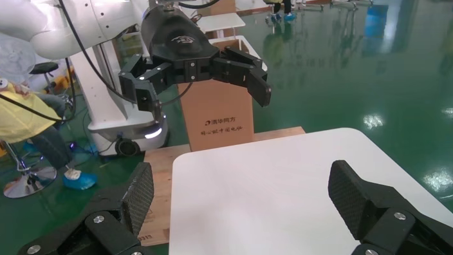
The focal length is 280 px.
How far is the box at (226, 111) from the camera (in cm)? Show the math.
Real size ≈ 35.3 cm
Endpoints: (185, 118), (251, 107)
Size in pixels = √((251 − 185)² + (118 − 107)²) = 67 px
Depth = focal length × real size ÷ size in pixels = 280 × 35.3 ÷ 67 = 147.5 cm
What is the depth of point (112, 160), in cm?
226.6
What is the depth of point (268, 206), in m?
0.613
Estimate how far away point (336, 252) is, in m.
0.509
